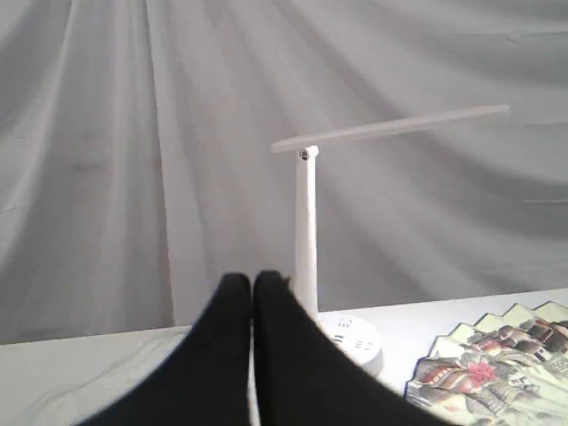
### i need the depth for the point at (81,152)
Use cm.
I'd say 152.7 cm.

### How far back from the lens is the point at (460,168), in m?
That's 1.695 m.

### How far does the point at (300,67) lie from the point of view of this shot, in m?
I'd say 1.535 m.

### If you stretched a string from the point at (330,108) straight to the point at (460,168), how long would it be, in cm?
Roughly 45.3 cm in a straight line.

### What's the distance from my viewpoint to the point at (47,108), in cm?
Roughly 148.5 cm.

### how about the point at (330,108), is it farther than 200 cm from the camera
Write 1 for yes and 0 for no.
0

